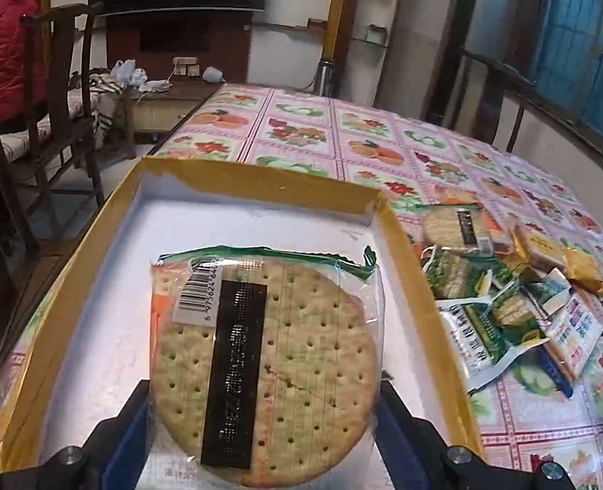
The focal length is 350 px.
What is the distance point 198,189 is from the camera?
0.969 feet

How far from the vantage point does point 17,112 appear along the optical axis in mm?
786

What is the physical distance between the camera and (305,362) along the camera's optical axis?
0.101 metres

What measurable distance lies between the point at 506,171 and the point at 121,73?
2.241m

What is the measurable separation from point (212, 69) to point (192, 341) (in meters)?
2.395

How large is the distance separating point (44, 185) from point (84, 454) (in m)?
1.265

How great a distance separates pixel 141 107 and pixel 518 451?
7.291ft

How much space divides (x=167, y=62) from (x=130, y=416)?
2.530m

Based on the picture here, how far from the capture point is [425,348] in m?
0.207

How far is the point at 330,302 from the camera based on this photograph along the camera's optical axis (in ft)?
0.379

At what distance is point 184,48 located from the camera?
2011 millimetres

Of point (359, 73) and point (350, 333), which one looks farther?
point (359, 73)

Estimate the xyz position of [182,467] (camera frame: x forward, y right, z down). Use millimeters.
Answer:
(82, -34, 64)

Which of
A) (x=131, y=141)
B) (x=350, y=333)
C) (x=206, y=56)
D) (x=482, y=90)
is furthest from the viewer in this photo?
(x=206, y=56)

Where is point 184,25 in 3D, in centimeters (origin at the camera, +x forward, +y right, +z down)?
(190.3, -71.5, -149.9)

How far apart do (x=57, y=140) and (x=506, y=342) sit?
131.9 cm

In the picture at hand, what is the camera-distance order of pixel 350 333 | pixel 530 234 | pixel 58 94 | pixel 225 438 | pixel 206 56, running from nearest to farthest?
pixel 225 438
pixel 350 333
pixel 530 234
pixel 58 94
pixel 206 56

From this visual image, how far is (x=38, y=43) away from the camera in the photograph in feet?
2.268

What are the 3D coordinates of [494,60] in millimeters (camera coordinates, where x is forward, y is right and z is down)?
(1260, 894, -867)

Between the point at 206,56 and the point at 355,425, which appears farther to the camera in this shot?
the point at 206,56

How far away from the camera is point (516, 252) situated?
354 millimetres

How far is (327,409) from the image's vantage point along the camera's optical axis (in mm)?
95

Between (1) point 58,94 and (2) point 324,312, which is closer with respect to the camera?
(2) point 324,312
